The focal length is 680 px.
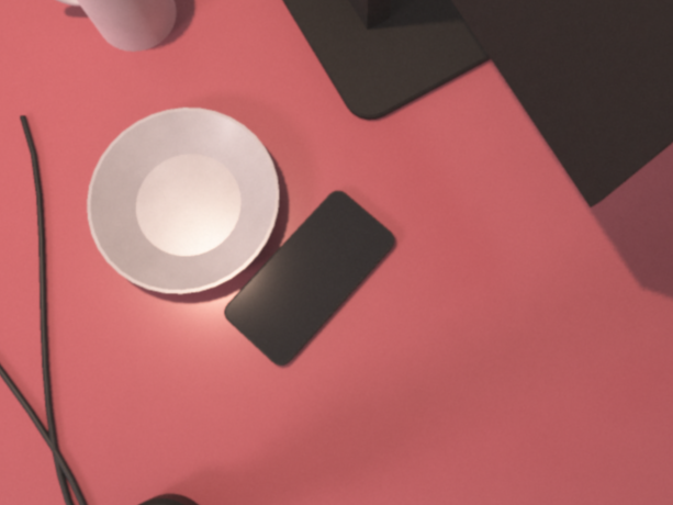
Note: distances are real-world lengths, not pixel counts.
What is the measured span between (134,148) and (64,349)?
193mm

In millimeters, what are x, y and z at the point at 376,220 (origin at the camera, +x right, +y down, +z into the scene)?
(36, -29, 612)

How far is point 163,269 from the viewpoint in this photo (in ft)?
1.984

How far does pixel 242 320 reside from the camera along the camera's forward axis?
59.7 centimetres

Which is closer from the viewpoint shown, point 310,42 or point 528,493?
point 528,493

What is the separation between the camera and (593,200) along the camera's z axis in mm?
456

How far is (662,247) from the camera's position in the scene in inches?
23.79

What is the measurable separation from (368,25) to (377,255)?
22.2 cm

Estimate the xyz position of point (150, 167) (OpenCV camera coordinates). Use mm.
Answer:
(-174, -80, 633)

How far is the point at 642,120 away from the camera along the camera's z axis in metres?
0.357

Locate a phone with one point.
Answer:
(309, 277)

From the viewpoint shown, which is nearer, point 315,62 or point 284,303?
point 284,303

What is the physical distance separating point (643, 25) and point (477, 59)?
32.9 centimetres

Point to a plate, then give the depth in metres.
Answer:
[182,200], 0.626 metres

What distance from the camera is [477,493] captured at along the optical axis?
0.567m

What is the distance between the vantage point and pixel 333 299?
598mm

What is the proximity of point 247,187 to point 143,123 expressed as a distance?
0.113 metres

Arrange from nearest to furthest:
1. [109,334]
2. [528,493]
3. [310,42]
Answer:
1. [528,493]
2. [109,334]
3. [310,42]

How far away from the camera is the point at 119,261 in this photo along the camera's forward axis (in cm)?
59.8
